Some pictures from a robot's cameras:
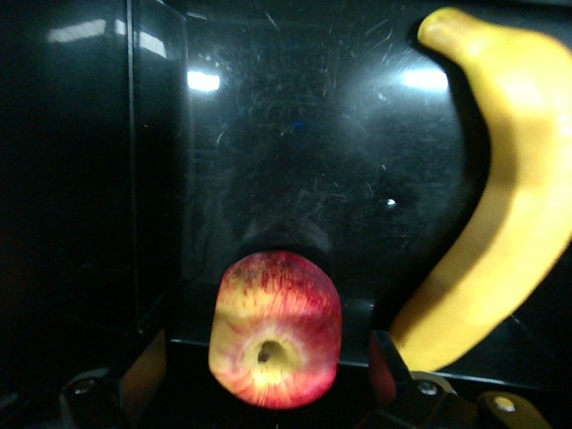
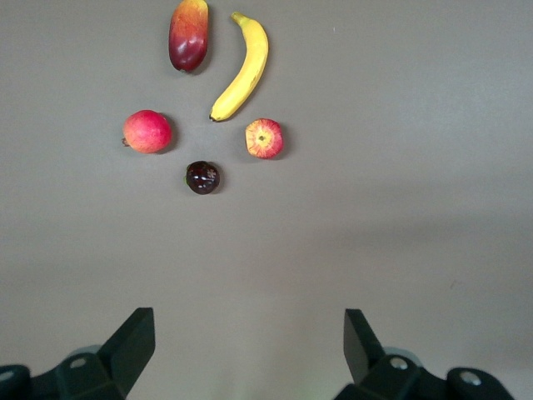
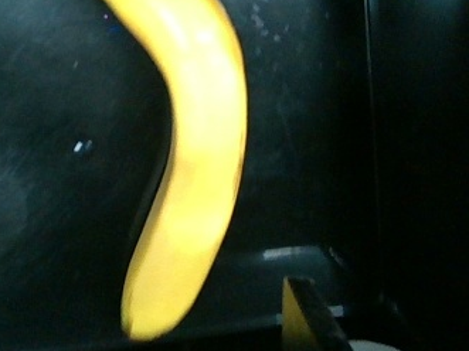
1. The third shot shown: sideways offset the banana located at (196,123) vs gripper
Right 0.027 m.
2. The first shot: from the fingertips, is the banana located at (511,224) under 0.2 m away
Yes.
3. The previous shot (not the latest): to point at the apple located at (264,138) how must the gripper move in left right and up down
Right 0.002 m, then up 0.137 m.
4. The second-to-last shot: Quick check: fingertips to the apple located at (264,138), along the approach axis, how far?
0.390 m.
